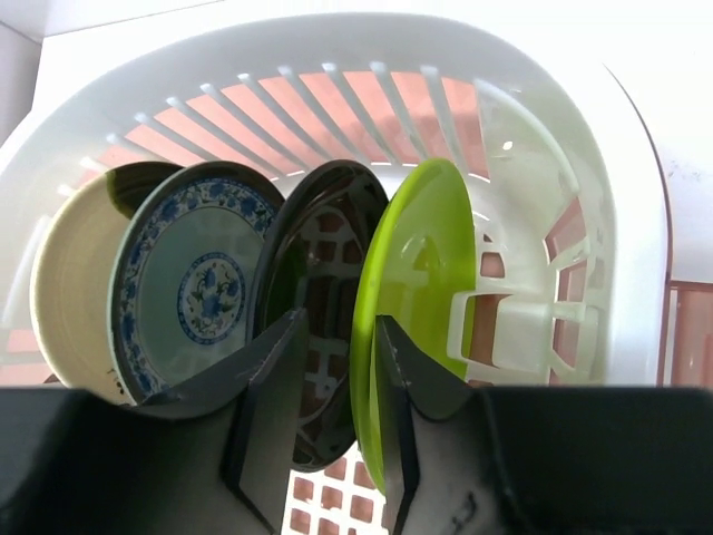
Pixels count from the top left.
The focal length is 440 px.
The blue-green patterned plate at (189, 251) lies ahead of the gripper tips, along the gripper axis, by 75 mm.
Depth-wise, along the approach, the dish rack at (543, 134) lies in front of the fingers by 48 mm.
Measured left/right from the fingertips, the lime green plate at (419, 262) sits 35 mm to the right.
